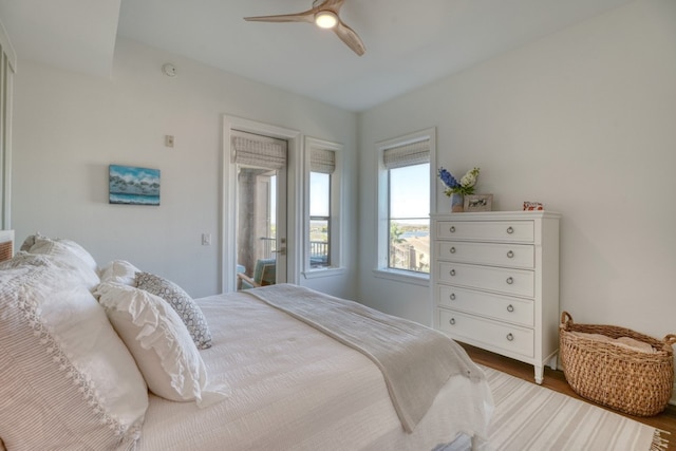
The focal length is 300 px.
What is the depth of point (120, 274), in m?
1.552
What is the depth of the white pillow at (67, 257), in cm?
143.6
